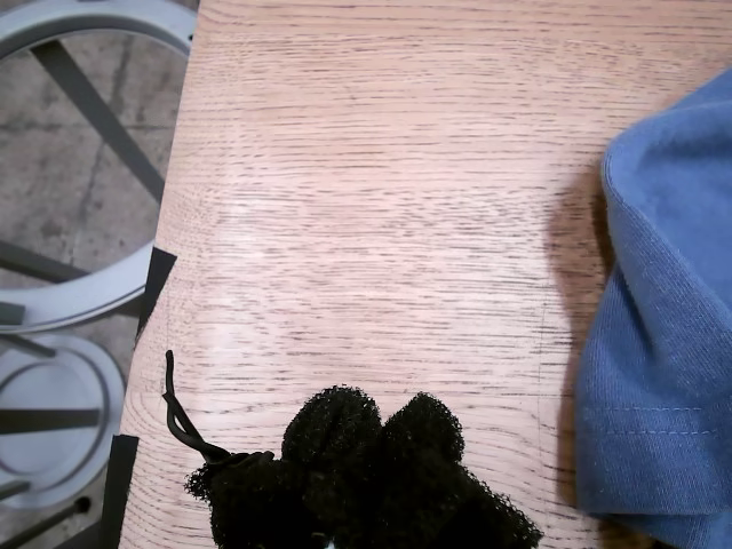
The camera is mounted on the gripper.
Question: Work out whether the surface at x=464, y=418 or the surface at x=692, y=523 is the more distant one.
Answer: surface at x=464, y=418

Question: Can you tell how far the surface at x=386, y=408 is from the camera in m? Leave out the unit.
Answer: 0.141

Question: Distance between the surface at x=386, y=408 and the surface at x=166, y=395 please
(Unit: m) Leave out the unit.
Answer: 0.081

Question: How far from the surface at x=464, y=418 is the surface at x=692, y=523 in m? Leave out the unit.
Answer: 0.065

